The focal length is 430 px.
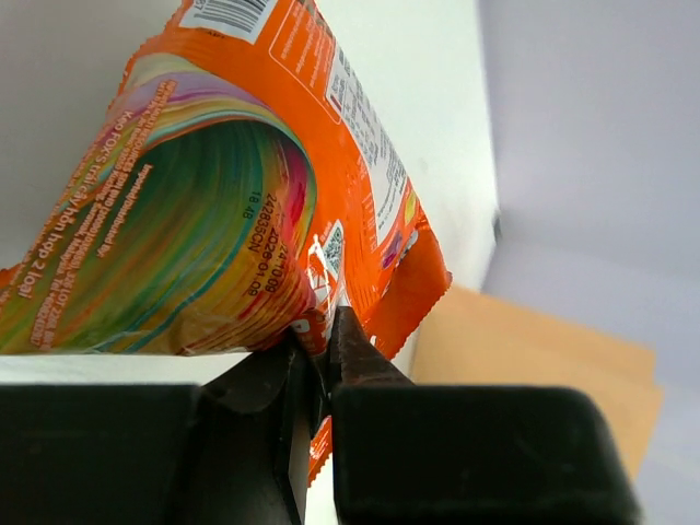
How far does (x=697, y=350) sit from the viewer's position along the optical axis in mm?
820

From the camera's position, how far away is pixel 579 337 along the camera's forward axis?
50.3 centimetres

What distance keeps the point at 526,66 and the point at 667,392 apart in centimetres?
71.1

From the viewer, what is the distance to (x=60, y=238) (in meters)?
0.083

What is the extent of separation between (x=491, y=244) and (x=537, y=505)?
878mm

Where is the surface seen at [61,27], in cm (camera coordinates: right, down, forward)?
(-7.8, -6.7, 11.9)

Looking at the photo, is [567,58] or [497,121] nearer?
[567,58]

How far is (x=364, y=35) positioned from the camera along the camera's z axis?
249 mm

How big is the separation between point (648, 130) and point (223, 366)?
0.553 meters

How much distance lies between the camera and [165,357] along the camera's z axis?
7.49 inches

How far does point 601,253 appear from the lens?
878mm

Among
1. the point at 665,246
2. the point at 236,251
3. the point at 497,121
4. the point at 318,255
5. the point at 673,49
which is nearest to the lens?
the point at 236,251

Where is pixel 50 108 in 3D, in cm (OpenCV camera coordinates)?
(-8.4, -4.5, 12.2)

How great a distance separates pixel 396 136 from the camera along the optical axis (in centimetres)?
32.7

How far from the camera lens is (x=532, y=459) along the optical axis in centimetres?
3.1

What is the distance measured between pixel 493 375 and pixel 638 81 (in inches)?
14.13

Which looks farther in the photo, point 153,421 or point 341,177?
point 341,177

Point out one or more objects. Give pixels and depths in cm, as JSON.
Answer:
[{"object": "bag", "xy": [242, 186], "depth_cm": 9.4}]
